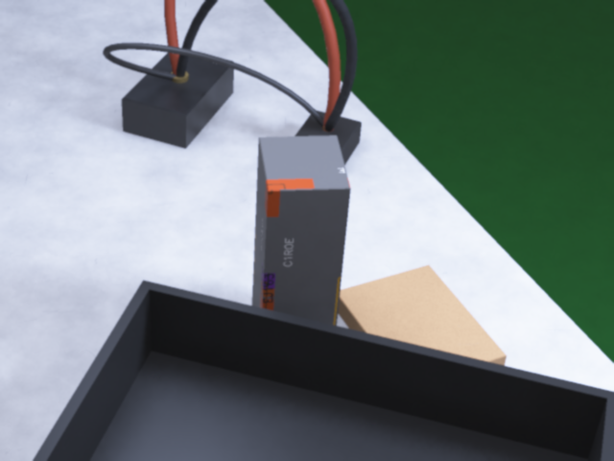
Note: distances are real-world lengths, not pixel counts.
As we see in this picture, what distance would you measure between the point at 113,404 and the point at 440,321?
0.300m

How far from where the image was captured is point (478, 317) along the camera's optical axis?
1.078 metres

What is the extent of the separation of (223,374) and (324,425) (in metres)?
0.103

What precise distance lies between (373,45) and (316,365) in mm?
2168

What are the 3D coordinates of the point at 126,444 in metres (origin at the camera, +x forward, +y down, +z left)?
(0.929, 0.172, 0.145)

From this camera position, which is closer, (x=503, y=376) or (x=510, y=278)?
(x=503, y=376)

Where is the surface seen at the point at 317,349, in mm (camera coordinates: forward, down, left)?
(957, 98, -8)

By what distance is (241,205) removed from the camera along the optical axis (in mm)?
1191

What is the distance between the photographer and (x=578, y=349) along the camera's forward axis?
1053mm

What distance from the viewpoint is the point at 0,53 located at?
1.399 m

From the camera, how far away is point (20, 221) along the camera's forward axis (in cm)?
114.9

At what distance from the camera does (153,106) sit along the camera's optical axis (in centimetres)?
124.5

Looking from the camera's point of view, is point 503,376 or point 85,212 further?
point 85,212

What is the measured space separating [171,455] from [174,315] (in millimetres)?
122

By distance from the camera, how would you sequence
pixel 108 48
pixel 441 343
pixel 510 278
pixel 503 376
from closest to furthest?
1. pixel 503 376
2. pixel 441 343
3. pixel 510 278
4. pixel 108 48

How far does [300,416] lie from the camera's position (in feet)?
3.163

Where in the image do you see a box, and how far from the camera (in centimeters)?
(300, 226), 92.5 centimeters

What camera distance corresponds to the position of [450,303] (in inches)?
41.69
